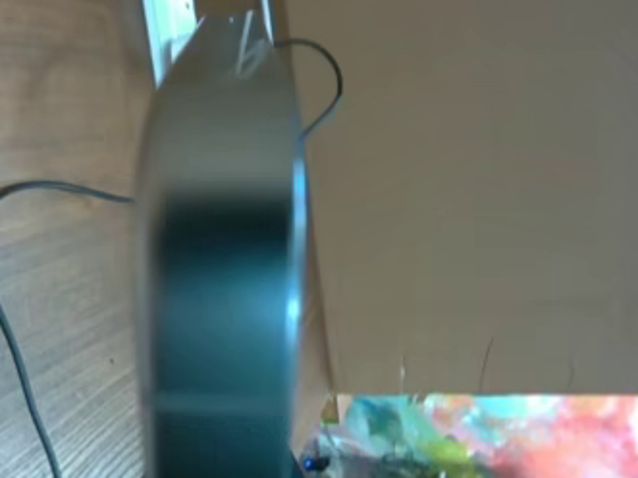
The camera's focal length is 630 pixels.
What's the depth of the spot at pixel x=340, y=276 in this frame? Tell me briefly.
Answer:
Around 37.7 in.
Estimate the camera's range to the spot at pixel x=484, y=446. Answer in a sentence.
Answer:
I'd estimate 100.9 in.
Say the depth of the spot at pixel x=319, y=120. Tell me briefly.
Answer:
Somewhere near 35.3 in.
